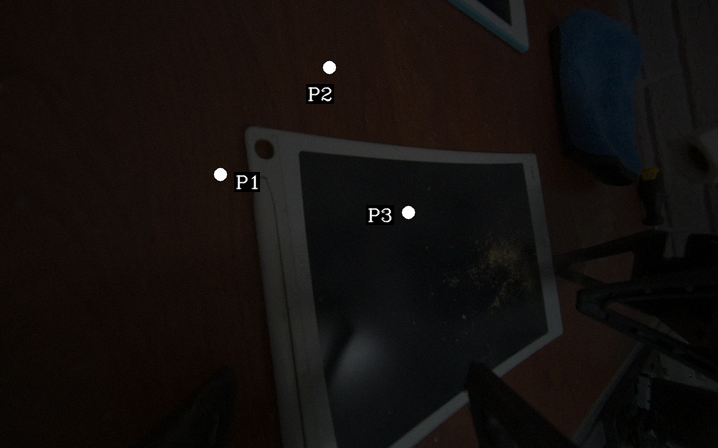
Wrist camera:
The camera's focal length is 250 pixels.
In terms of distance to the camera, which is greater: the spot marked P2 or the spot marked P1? The spot marked P2
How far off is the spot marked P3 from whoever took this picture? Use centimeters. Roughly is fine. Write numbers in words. Fourteen centimetres
